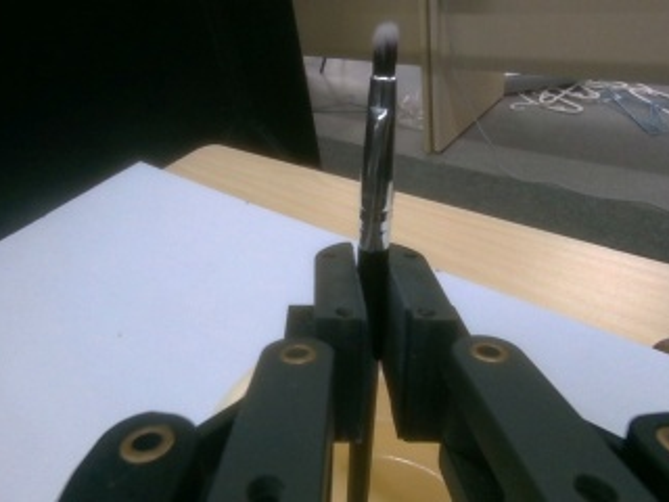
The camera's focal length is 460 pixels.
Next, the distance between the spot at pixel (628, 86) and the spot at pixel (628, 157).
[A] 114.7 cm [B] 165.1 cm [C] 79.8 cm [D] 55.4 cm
D
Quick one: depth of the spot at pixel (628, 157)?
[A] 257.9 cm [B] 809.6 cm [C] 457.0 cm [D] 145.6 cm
D
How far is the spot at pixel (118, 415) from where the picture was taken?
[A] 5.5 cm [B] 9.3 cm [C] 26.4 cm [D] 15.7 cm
C
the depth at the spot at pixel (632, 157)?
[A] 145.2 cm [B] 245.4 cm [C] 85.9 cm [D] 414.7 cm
A
